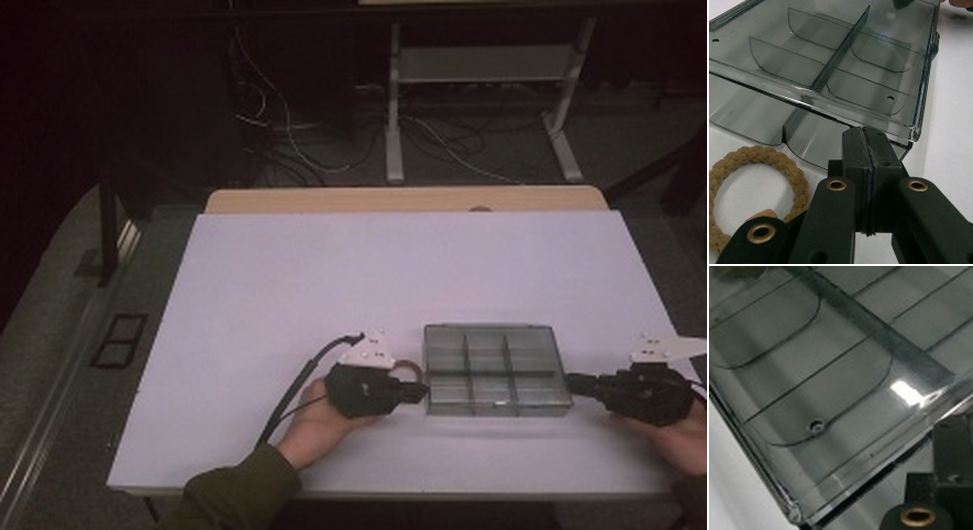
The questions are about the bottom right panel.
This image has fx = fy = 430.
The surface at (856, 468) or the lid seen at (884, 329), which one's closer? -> surface at (856, 468)
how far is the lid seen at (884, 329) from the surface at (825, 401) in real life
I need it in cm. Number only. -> 4
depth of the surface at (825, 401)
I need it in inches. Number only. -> 7
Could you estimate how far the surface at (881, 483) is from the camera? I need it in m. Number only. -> 0.09
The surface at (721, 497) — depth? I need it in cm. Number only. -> 17
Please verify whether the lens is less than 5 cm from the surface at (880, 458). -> no
